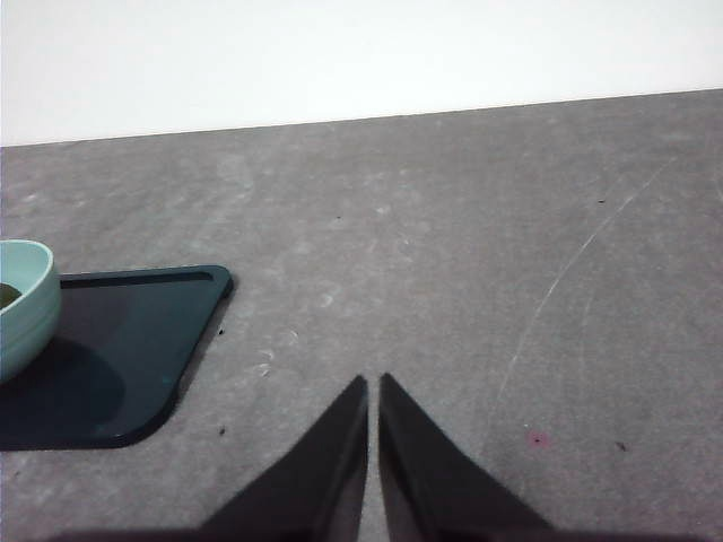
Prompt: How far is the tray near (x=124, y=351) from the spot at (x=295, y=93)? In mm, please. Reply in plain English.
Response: The tray near (x=124, y=351) and the spot at (x=295, y=93) sit about 463mm from each other.

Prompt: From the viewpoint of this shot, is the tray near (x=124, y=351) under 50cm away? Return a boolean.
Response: true

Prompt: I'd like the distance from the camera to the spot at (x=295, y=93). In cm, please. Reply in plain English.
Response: The distance from the camera to the spot at (x=295, y=93) is 68.3cm.

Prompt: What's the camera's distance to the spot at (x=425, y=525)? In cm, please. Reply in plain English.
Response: The depth of the spot at (x=425, y=525) is 7.1cm.

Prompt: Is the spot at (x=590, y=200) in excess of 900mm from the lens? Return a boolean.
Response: false

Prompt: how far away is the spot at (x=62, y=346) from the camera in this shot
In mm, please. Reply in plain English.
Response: The depth of the spot at (x=62, y=346) is 340mm.

